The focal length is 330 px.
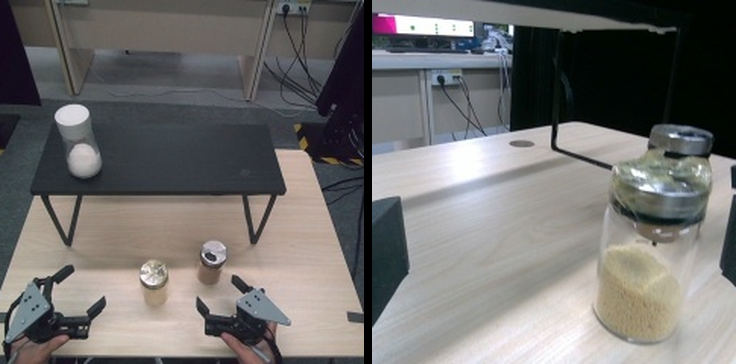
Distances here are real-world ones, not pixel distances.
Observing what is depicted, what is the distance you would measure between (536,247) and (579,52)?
136.0 cm

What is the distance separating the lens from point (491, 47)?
2.07 m

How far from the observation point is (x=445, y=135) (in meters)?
2.02

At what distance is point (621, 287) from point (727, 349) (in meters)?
0.08

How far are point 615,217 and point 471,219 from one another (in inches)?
7.85

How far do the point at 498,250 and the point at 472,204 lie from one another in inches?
4.08

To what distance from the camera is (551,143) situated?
23.60 inches

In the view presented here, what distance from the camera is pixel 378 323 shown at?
8.33 inches

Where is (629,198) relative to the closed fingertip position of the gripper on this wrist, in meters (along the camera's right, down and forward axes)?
(0.038, 0.001, 0.071)

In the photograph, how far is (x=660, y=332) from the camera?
0.21 meters

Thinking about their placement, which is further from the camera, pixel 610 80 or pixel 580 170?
pixel 610 80

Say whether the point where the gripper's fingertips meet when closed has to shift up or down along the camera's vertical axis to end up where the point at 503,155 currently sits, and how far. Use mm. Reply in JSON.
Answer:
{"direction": "up", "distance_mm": 53}

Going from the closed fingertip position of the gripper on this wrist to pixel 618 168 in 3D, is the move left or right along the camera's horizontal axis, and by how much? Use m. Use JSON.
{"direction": "right", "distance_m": 0.034}

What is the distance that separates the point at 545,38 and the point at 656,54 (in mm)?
537

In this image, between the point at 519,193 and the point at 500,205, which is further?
the point at 519,193

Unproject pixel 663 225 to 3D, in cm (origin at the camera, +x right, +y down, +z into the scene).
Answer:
(5.9, 2.3, 18.2)

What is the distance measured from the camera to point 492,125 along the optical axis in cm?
199.7

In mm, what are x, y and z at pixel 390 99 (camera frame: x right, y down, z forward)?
(-789, -400, 1547)

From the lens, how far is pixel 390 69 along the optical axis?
150.4 centimetres

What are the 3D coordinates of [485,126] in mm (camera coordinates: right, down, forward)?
(-416, -333, 1962)

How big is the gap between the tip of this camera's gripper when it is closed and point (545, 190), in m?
0.32

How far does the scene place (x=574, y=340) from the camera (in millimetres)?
213

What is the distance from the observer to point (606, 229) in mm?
209

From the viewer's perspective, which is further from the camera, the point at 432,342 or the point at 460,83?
the point at 460,83

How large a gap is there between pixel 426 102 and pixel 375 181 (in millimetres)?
1359

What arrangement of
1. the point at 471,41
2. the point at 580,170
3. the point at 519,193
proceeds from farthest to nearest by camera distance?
1. the point at 471,41
2. the point at 580,170
3. the point at 519,193

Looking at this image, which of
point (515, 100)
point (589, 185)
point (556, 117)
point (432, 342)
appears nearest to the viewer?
point (432, 342)
